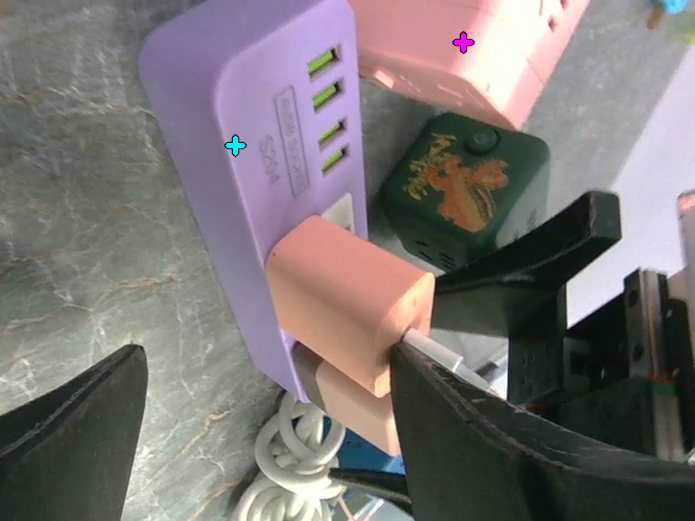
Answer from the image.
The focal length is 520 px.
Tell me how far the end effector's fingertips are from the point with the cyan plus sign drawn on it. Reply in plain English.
It measures 5.9 cm.
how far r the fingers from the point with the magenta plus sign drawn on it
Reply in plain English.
roughly 9.7 cm
